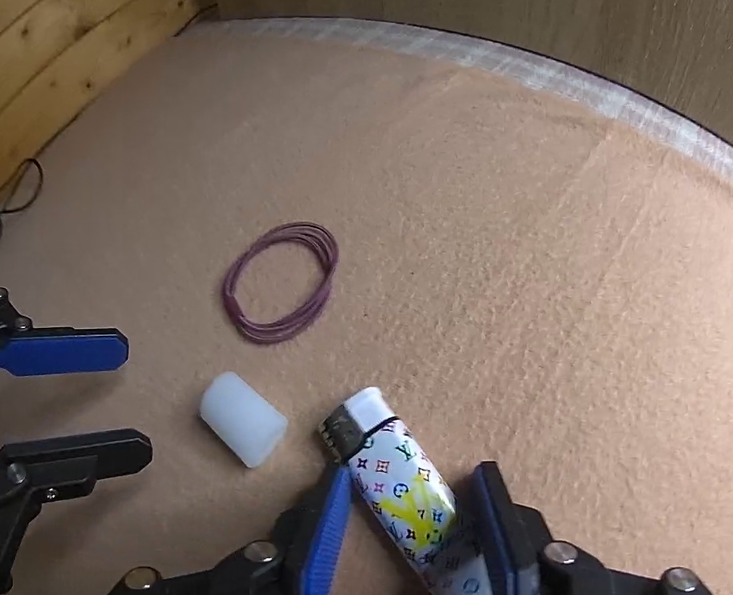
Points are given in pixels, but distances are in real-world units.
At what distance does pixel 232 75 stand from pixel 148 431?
0.275 m

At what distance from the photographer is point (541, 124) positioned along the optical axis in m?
0.183

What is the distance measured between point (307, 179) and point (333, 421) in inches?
4.76

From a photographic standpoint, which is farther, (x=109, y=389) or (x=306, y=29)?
(x=306, y=29)

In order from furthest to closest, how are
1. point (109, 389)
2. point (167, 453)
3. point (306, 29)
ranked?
point (306, 29), point (109, 389), point (167, 453)

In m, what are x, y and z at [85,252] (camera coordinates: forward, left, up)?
(0.220, 0.180, 0.037)

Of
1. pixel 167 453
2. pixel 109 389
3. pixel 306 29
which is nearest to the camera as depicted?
pixel 167 453

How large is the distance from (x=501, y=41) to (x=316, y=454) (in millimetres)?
279

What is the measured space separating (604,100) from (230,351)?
0.236 m

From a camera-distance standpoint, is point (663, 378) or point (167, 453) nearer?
point (663, 378)

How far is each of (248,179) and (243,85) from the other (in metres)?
0.124

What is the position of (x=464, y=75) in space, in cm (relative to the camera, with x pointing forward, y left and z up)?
(21.4, -5.3, 13.4)

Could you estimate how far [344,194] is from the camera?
182mm

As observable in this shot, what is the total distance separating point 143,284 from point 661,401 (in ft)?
0.752

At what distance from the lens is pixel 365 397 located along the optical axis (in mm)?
121

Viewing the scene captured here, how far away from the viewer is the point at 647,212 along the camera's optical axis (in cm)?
14.6

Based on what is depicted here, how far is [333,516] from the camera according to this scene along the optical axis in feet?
0.291

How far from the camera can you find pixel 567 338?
0.416 feet

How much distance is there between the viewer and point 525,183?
16.5cm

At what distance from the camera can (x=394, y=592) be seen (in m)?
0.099

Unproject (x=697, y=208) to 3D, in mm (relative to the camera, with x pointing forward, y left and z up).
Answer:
(141, -148, 49)

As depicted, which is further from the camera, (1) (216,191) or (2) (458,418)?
(1) (216,191)

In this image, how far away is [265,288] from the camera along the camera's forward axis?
0.542ft
